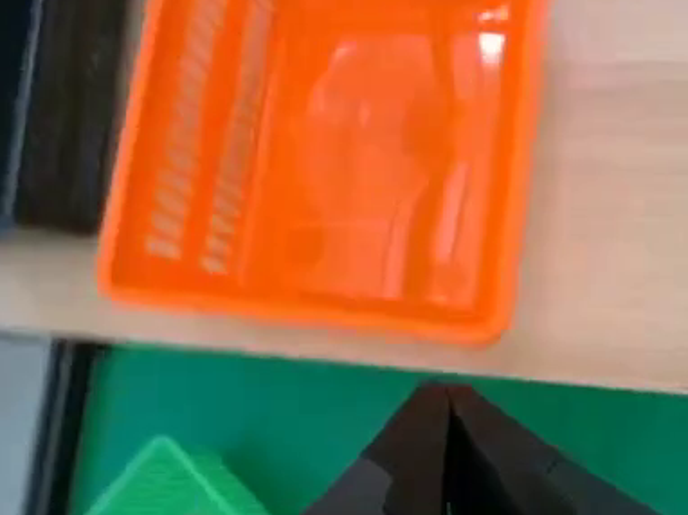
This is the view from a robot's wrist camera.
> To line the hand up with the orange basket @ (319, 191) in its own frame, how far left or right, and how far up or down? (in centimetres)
left by 3.6 centimetres, then up by 2.4 centimetres
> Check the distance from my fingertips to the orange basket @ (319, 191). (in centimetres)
12.4 centimetres
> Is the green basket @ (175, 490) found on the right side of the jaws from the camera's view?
no
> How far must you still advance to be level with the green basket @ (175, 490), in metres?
0.179 metres
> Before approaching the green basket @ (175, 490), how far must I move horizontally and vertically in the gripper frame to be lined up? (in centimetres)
left by 13.3 centimetres, then down by 15.4 centimetres
